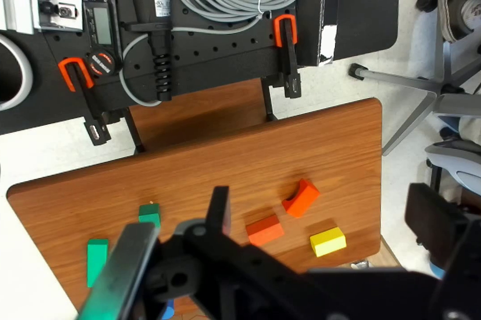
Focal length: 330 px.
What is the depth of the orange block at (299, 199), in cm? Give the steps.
True span ≈ 6.8 cm
Edges: (288, 213), (312, 184)
Span in pixels = √((312 - 288)² + (213 - 184)²) = 38 px
Depth = focal length · true span / span in pixels = 330 · 6.8 / 38 = 59.1 cm
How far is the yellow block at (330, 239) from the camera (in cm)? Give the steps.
True span ≈ 6.4 cm
Edges: (312, 247), (344, 235)
Span in pixels = √((344 - 312)² + (247 - 235)²) = 34 px
Depth = focal length · true span / span in pixels = 330 · 6.4 / 34 = 62.1 cm
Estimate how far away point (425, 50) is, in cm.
135.2
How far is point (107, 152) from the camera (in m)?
1.227
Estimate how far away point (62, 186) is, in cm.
48.8
